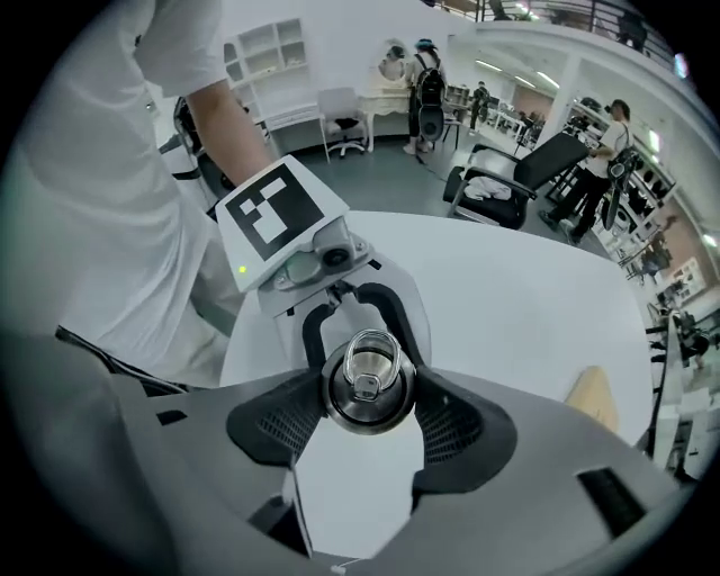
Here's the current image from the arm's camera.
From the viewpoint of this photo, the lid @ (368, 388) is 7.5 cm away.
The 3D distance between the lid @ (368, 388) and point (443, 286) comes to 22.2 cm.
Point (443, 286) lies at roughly 25.5 cm from the camera.
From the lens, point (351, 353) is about 8.6 cm away.
